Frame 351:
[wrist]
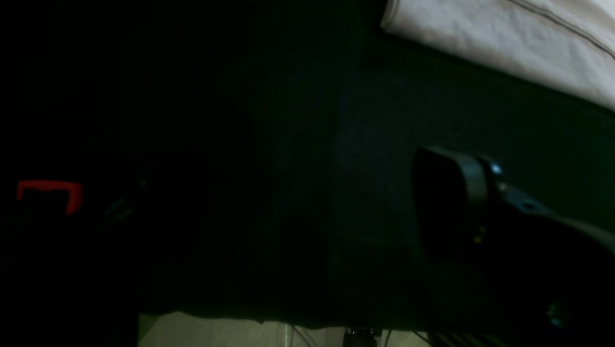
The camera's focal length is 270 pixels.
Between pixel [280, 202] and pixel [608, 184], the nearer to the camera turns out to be pixel [280, 202].
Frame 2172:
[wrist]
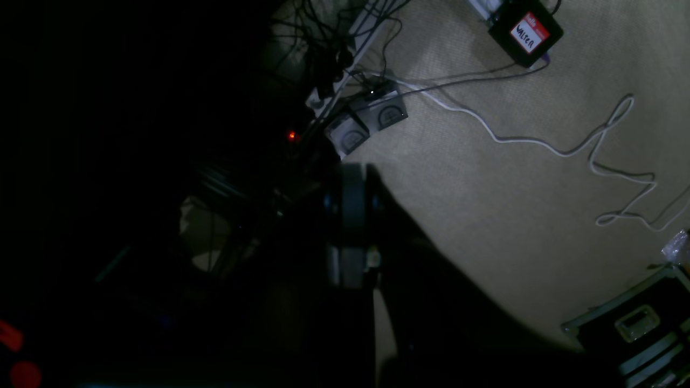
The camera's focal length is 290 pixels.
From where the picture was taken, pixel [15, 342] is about 177 millimetres away.
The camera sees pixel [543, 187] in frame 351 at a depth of 189 millimetres.
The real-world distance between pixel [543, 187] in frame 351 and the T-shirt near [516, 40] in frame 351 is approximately 109 millimetres.
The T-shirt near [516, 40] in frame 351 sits 194 millimetres from the camera.
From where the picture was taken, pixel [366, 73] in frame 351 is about 177 millimetres away.
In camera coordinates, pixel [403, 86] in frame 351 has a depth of 180 millimetres.
